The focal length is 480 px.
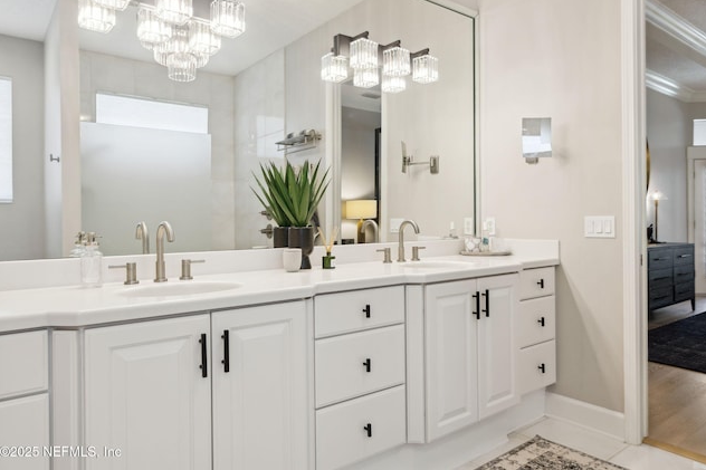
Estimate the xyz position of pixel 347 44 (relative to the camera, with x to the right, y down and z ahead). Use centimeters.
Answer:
(-3, -100, 249)

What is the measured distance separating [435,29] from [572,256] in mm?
1527

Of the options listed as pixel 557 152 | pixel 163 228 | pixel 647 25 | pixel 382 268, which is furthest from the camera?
pixel 647 25

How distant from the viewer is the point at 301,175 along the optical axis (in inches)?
87.0

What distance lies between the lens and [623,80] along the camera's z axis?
228 cm

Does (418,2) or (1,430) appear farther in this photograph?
(418,2)

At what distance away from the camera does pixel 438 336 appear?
194 centimetres

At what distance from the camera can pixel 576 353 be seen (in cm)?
250

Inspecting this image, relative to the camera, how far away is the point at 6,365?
45.0 inches

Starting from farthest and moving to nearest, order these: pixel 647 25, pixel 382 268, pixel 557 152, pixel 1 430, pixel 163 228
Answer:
1. pixel 647 25
2. pixel 557 152
3. pixel 382 268
4. pixel 163 228
5. pixel 1 430

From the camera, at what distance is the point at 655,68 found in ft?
18.1

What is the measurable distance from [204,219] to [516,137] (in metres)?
1.81

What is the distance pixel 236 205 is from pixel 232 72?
1.89 ft

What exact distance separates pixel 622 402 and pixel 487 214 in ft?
4.01

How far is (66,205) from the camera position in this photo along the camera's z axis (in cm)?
170

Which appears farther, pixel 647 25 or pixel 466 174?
pixel 647 25

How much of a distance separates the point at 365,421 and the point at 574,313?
1382 mm

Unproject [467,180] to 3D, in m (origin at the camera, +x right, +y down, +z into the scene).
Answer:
(0.72, -0.34, 2.97)

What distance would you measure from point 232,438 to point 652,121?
6.48 metres

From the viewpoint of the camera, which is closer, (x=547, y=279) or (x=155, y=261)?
(x=155, y=261)

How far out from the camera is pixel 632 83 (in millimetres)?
2253

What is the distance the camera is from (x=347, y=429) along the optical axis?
5.61ft

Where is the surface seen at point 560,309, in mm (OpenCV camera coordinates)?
(1125, 406, 2577)
